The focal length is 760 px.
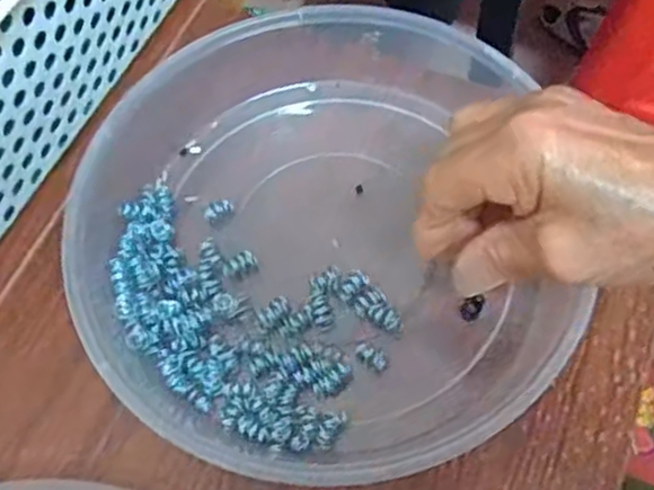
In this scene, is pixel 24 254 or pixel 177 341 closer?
pixel 177 341

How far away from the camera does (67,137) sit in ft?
1.273

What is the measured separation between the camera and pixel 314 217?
376 millimetres

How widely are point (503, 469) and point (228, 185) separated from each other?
0.622 feet

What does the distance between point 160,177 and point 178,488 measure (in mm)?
151

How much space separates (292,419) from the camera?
1.059 ft

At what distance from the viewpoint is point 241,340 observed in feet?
1.119

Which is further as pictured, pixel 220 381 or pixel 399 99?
pixel 399 99

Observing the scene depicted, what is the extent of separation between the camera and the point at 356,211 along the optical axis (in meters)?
0.378

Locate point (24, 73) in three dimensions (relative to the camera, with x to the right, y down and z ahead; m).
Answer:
(-0.131, -0.074, 0.329)

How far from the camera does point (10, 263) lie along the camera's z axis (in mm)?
372

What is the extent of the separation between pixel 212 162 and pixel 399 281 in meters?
0.115

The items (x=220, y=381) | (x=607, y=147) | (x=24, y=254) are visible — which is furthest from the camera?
(x=24, y=254)

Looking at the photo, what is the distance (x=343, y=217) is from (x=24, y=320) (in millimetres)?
156

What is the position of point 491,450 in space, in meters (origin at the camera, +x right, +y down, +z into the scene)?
(0.069, 0.085, 0.321)

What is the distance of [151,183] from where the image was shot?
0.384m

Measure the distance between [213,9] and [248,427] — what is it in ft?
0.801

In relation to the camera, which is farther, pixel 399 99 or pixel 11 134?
pixel 399 99

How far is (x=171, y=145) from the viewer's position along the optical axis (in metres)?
0.392

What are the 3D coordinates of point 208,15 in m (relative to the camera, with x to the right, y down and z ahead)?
(-0.069, -0.133, 0.435)

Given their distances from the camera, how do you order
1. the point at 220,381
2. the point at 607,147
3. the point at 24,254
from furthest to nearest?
the point at 24,254, the point at 220,381, the point at 607,147

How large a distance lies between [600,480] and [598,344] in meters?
0.058

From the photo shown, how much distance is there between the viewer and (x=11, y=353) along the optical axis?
1.151 ft
